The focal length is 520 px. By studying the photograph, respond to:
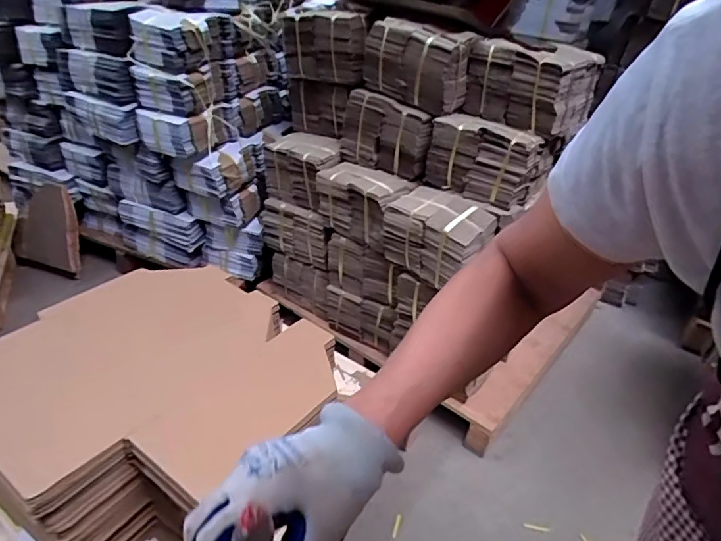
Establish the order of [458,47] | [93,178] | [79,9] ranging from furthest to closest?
[93,178], [79,9], [458,47]

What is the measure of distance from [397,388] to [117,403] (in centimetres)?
87.8

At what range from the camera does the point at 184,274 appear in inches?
48.67

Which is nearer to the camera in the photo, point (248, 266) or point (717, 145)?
point (717, 145)

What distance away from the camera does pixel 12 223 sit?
1921mm

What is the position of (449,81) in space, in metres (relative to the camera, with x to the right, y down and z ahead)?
(0.221, -0.468, 1.290)

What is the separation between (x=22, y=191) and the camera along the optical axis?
1.939m

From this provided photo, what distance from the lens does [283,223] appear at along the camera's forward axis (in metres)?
1.662

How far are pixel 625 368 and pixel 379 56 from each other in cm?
143.9

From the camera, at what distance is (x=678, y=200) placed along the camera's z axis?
0.869ft

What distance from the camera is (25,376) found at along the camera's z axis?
97.8cm

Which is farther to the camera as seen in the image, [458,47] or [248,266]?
[248,266]

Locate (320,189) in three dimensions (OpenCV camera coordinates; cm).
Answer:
(-11.3, -23.0, 147.2)

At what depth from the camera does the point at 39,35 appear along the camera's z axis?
59.88 inches

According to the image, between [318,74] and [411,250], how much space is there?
0.678m

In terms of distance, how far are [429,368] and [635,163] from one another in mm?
191

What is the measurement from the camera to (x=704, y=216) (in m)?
0.258

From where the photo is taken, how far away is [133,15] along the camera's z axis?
4.808ft

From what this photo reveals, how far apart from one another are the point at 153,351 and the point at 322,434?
880 millimetres

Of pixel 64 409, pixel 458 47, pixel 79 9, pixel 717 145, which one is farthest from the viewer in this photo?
pixel 79 9

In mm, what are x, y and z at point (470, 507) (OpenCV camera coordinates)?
(282, 607, 1329)

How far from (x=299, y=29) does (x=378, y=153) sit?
45.6 centimetres

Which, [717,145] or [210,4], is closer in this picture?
[717,145]
